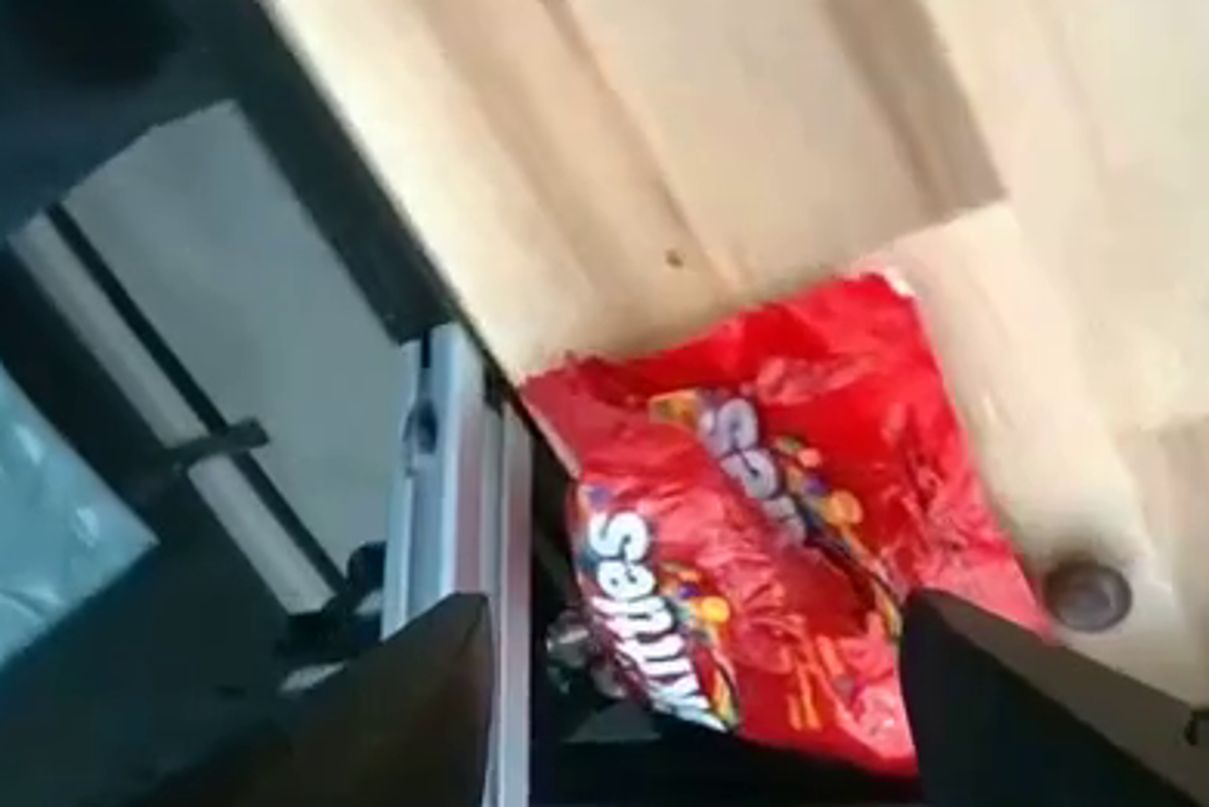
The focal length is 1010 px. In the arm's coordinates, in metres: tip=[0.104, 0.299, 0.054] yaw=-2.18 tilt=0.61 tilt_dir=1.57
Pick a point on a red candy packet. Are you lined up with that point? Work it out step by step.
Red candy packet: pixel (777, 502)
Where the gripper would land, going straight down: (876, 380)
Error right in the picture ≈ -0.011 m
Error up in the picture ≈ -0.023 m
Picture right, in the arm's axes = (cos(yaw), sin(yaw)) = (cos(-2.18), sin(-2.18)) = (-0.572, -0.820)
Picture up, in the arm's axes = (-sin(yaw), cos(yaw)) = (0.820, -0.572)
Move = error right · picture right + error up · picture up = -0.011 · (-0.572, -0.820) + (-0.023) · (0.820, -0.572) = (-0.013, 0.022) m
New position = tip + move = (0.104, 0.299) + (-0.013, 0.022) = (0.091, 0.321) m
Distance to move = √((-0.013)² + 0.022²) = 0.026 m
Lined up (within 0.02 m)? 0.026 ≥ 0.02, so no
